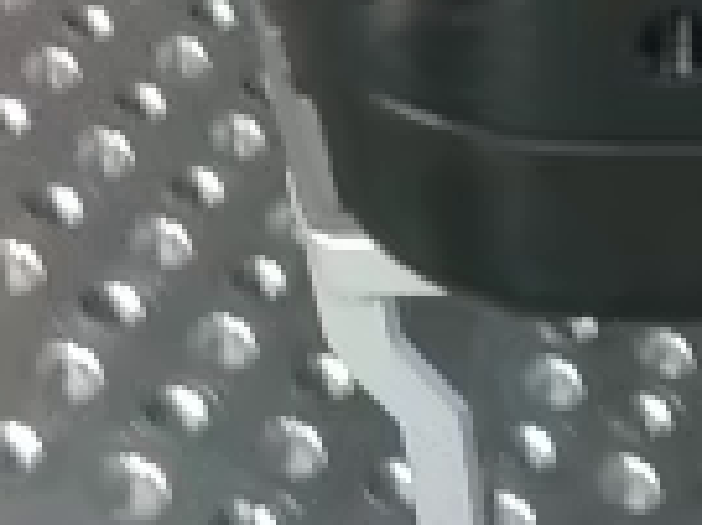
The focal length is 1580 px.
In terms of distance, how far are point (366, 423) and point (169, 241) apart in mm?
41

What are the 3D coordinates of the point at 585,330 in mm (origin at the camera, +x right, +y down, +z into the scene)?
(33, 9, 225)

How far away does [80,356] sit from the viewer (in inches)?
8.12

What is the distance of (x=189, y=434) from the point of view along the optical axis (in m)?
0.199

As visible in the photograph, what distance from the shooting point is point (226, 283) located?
0.221 metres

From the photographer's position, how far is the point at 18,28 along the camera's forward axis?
25.6 centimetres

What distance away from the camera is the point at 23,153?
234 mm

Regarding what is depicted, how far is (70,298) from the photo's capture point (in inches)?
8.43

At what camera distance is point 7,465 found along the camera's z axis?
0.191 metres

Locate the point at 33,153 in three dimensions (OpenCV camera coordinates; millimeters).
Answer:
(-43, -14, 234)

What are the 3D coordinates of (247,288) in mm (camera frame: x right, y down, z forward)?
(-14, 4, 222)

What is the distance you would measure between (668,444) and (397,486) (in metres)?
0.040

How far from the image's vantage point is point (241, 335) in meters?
0.214

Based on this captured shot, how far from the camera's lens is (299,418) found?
0.670 feet
